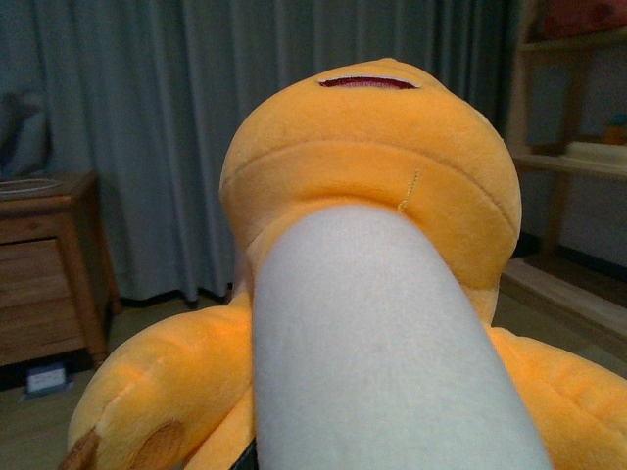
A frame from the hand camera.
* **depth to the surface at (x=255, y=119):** 116 millimeters
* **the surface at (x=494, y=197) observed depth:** 106 millimeters
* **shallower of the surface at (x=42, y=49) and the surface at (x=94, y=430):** The surface at (x=94, y=430)
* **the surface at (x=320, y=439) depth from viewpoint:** 73 millimeters
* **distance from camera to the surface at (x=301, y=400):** 78 millimeters
